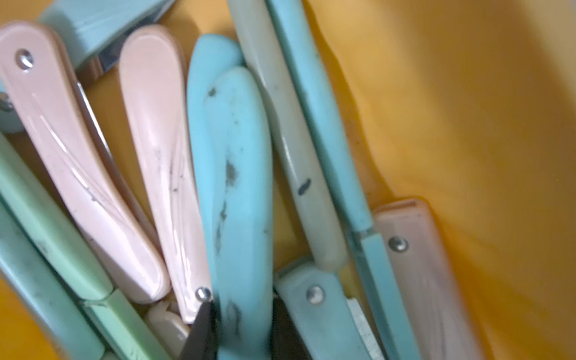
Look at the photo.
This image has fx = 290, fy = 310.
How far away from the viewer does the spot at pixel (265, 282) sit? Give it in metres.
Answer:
0.081 metres
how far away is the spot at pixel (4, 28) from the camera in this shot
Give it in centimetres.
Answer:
6.7 centimetres
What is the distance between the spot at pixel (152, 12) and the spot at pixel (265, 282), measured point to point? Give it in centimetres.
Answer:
8.5 centimetres
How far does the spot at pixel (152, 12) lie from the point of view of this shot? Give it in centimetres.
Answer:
8.2 centimetres
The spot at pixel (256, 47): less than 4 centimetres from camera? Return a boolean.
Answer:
false
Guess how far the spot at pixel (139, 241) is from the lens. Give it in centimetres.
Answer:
9.2 centimetres
